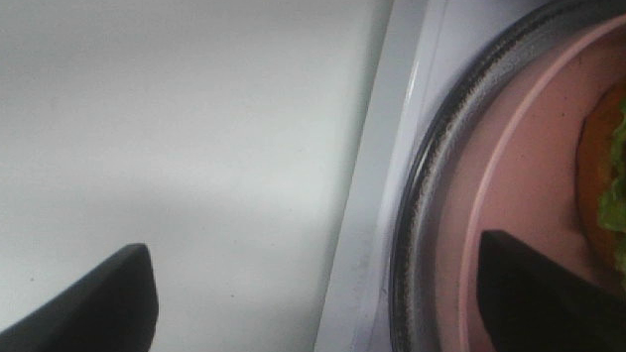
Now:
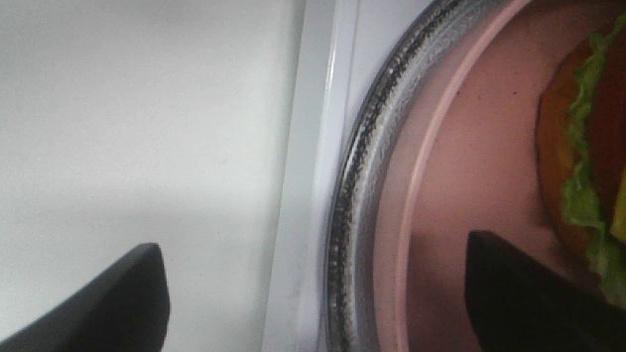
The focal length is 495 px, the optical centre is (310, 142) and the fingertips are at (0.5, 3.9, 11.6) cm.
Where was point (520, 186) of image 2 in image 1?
[558, 197]
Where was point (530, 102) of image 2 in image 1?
[574, 124]
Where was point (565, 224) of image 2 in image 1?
[600, 228]
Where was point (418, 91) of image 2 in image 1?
[483, 106]
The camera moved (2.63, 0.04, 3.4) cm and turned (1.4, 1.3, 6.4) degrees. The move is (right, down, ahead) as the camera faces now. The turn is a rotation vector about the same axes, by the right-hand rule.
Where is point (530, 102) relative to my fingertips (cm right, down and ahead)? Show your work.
In image 1: (574, 124)
Lens distortion: small, but there's too little parallax to triangulate reliably
Depth ≈ 18.7 cm
Right of the camera = (x - centre x) × depth / focal length = (530 - 310) × 18.7 / 495 = 8.3 cm
Down from the camera = (y - centre y) × depth / focal length = (102 - 142) × 18.7 / 495 = -1.5 cm
Offset = (right, down, depth) - fingertips = (8.3, -1.5, 18.7) - (0.5, 3.9, 11.6) = (7.8, -5.4, 7.1) cm
Between the fingers? no
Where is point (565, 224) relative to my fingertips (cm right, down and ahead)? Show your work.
In image 1: (600, 228)
Lens distortion: small, but there's too little parallax to triangulate reliably
Depth ≈ 18.0 cm
Right of the camera = (x - centre x) × depth / focal length = (565 - 310) × 18.0 / 495 = 9.3 cm
Down from the camera = (y - centre y) × depth / focal length = (224 - 142) × 18.0 / 495 = 3.0 cm
Offset = (right, down, depth) - fingertips = (9.3, 3.0, 18.0) - (0.5, 3.9, 11.6) = (8.8, -0.9, 6.4) cm
Between the fingers? no
